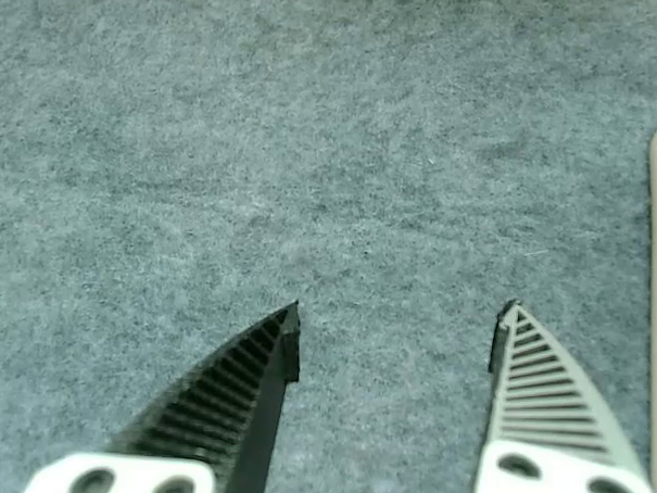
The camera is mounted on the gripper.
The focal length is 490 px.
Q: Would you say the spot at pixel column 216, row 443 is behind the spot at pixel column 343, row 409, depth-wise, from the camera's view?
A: no
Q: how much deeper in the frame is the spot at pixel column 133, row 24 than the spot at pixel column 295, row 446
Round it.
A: 7 centimetres
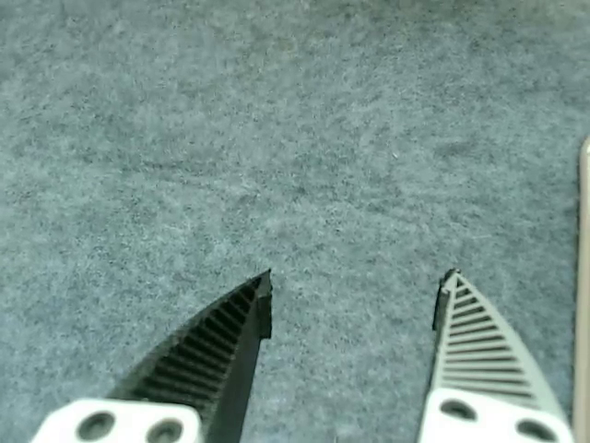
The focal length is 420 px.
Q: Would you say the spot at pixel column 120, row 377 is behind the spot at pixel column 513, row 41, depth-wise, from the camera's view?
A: no
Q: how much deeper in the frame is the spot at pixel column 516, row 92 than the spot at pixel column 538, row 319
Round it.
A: 3 centimetres
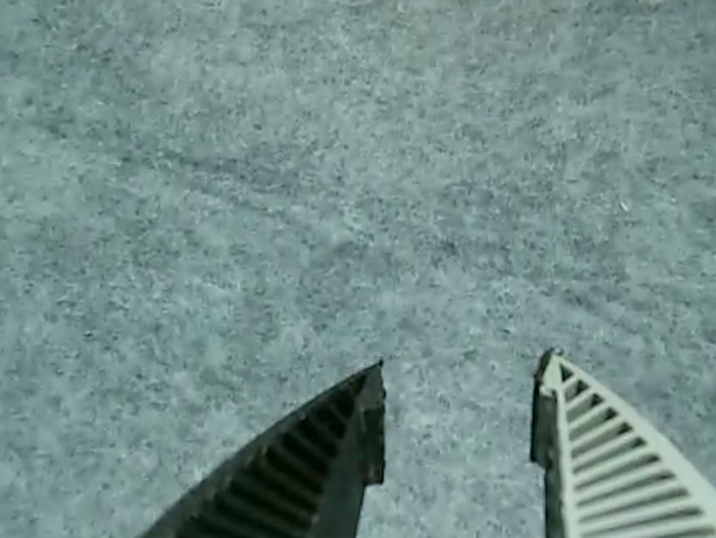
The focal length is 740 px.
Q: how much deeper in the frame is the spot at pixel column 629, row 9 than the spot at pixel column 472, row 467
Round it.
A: 3 centimetres
